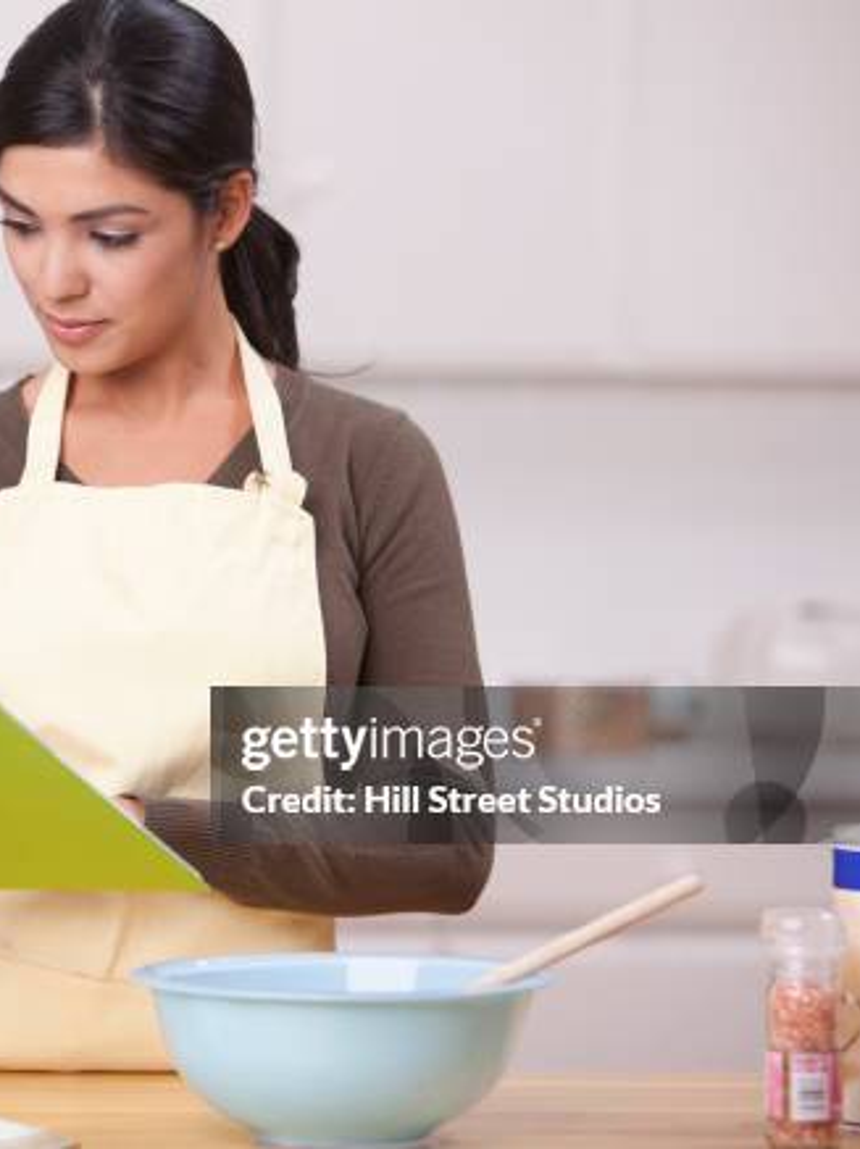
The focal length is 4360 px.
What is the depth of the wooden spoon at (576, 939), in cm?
268.6
